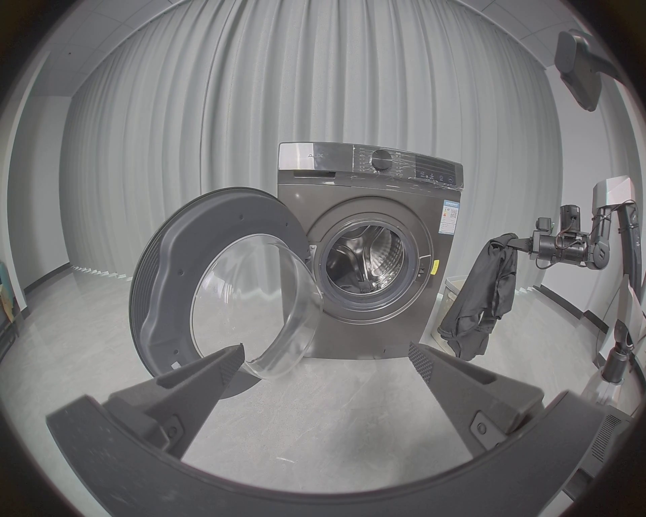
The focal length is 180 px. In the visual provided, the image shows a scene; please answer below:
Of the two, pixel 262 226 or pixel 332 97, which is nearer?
pixel 262 226

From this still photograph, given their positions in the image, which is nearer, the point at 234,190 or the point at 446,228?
the point at 234,190

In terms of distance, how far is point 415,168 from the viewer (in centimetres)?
44.9

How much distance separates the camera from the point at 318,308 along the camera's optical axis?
16.96 inches

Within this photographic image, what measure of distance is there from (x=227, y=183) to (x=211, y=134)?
1.139 ft

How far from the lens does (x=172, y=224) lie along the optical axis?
0.633 ft

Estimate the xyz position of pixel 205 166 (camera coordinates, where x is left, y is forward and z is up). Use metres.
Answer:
(0.722, 0.878, 0.562)

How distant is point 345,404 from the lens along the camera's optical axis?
53.3 centimetres

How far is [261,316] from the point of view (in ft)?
1.242

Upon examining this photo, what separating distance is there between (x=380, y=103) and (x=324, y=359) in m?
1.450

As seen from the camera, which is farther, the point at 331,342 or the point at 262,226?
the point at 331,342

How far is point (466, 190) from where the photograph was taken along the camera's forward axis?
0.964m

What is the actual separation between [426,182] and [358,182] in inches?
8.37

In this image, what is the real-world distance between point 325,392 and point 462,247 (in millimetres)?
1280

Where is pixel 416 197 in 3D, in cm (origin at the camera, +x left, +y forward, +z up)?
(-28.6, 48.1, 18.6)

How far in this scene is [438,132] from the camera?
0.876m

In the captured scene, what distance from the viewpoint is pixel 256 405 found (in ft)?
1.649
